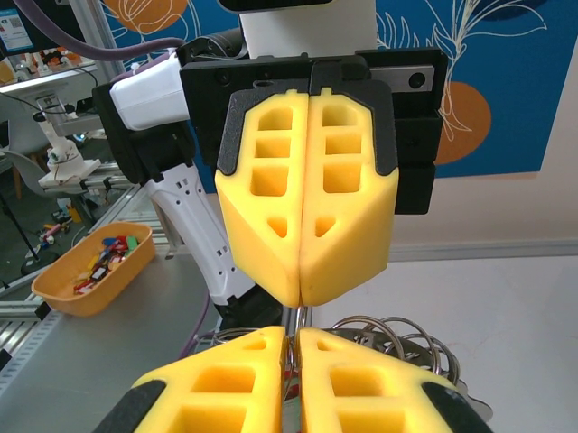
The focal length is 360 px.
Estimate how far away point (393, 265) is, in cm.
70.8
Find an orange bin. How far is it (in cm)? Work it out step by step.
Pixel: (52, 284)
Edges: (53, 307), (149, 226)
Apparent span = √((149 − 53)² + (307 − 226)²) = 126 px
True span ≈ 25.3 cm
Distance = focal length × true span ÷ apparent span = 360 × 25.3 ÷ 126 = 72.3 cm
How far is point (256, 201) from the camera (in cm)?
9.2
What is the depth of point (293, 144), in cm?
10.0
